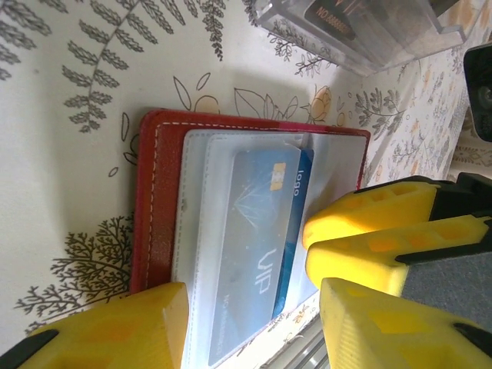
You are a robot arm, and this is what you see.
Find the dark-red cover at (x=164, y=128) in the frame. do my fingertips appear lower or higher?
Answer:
The fingertips are lower in the frame.
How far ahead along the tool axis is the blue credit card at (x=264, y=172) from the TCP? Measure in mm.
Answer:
That'd be 31 mm.
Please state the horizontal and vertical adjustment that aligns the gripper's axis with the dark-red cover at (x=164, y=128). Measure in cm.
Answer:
Go 2.3 cm left and 5.1 cm up.
